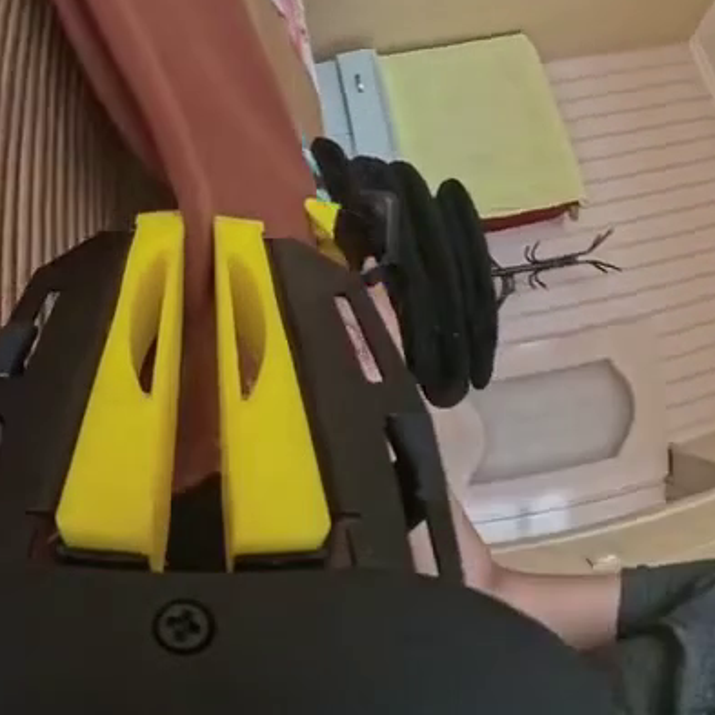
The spot at x=628, y=235 is how far from the camera? -> 3.03 m
Depth reading at the spot at x=610, y=140? -> 3.04 m
In this picture, how far from the camera is the spot at x=657, y=77? -> 3.03 m
Estimate how far from the lens the spot at x=654, y=164 is. -> 3.04 m
Tell me how far into the scene the spot at x=555, y=322 sits, measured from the camera. -> 3.03 m
Depth to the spot at x=512, y=246, please. -> 3.00 m
